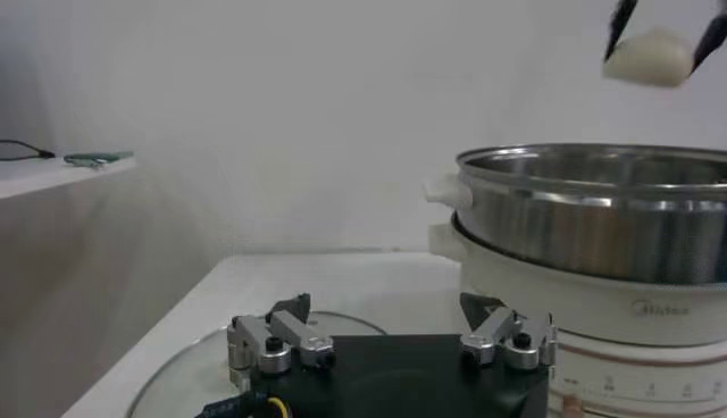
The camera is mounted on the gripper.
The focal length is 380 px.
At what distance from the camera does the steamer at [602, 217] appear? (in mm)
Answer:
274 millimetres
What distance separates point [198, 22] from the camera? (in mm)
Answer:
654 millimetres
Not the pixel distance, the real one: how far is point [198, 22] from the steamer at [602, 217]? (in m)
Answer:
0.692 metres
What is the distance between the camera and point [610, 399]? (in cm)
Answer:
30.3 centimetres
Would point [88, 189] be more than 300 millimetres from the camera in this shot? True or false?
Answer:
true
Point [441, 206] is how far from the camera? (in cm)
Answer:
72.7 centimetres
